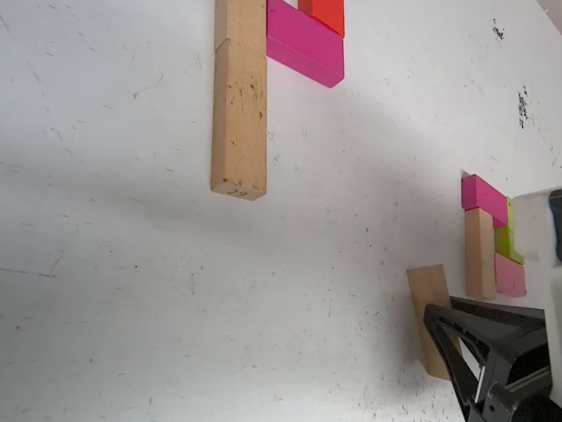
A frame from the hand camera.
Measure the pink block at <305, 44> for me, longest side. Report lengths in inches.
~2.2 in
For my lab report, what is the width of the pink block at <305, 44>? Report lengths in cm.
~3.4 cm
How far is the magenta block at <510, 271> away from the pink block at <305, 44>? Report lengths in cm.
~26.8 cm
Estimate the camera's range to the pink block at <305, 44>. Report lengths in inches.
~9.6 in
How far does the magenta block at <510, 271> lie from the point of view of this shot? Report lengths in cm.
~37.8 cm
